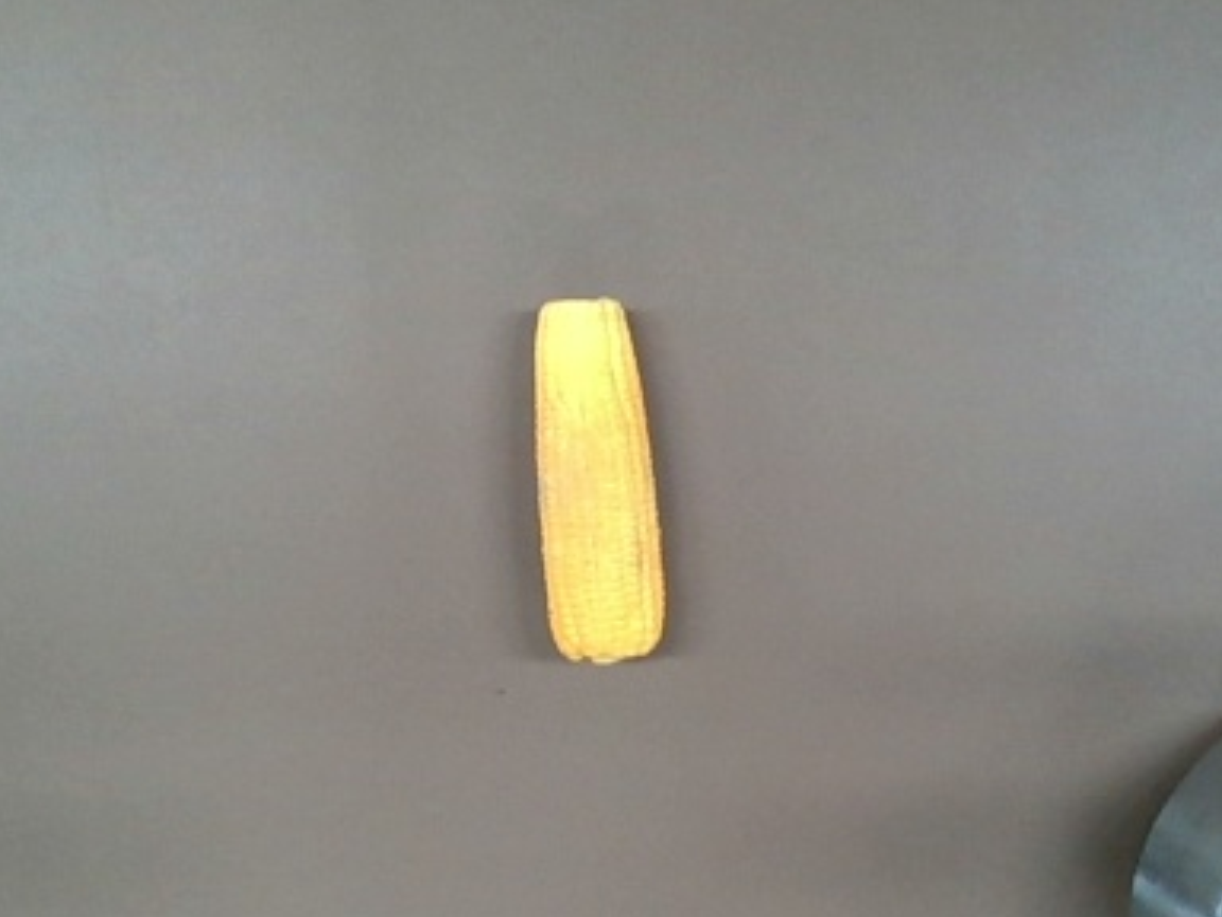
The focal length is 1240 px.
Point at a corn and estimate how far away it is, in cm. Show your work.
Position in the image: (593, 463)
Edges: (579, 302), (611, 660)
Span in the image = √((611 − 579)² + (660 − 302)²) = 359 px
Physical span ≈ 15.1 cm
Distance from the camera = focal length × physical span / span in the image = 1240 × 15.1 / 359 = 52.2 cm
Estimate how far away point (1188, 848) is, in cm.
55.2
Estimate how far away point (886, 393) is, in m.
0.551
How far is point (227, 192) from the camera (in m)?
0.530
